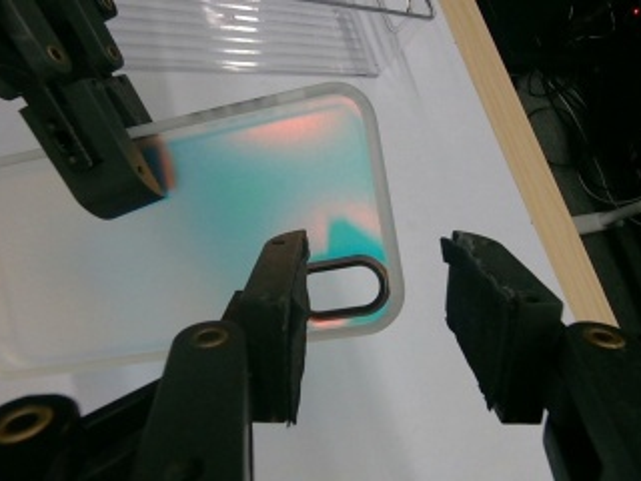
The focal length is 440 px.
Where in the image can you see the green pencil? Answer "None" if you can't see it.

None

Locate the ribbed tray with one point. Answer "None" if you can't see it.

x=261, y=33

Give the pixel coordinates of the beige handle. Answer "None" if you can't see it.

None

